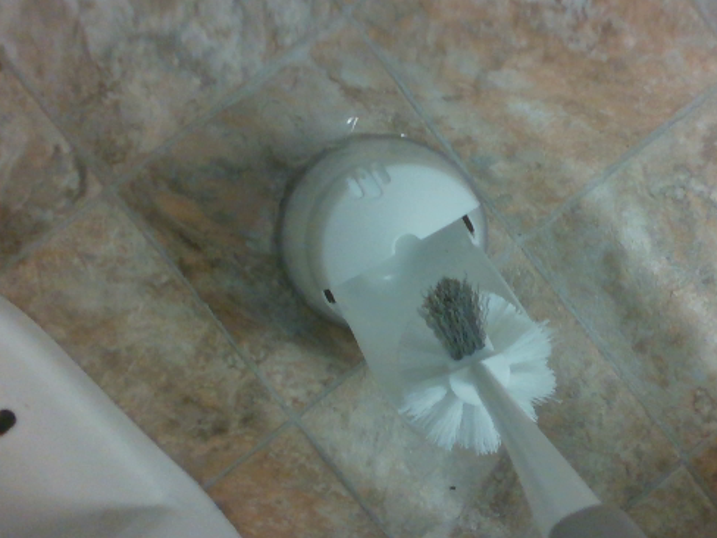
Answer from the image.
spatial distance the spot at pixel [578, 346] to the spot at pixel [645, 450] (centimetres):
9
the spot at pixel [460, 11] distance from lens (centimetres):
60
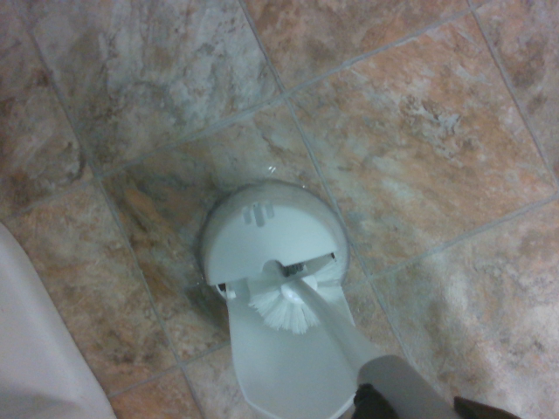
spatial distance the small white brush holder at [266, 236] to the white toilet brush at [281, 306] (centimetres):
8
the white toilet brush at [281, 306] distance from lens (centimetres):
39
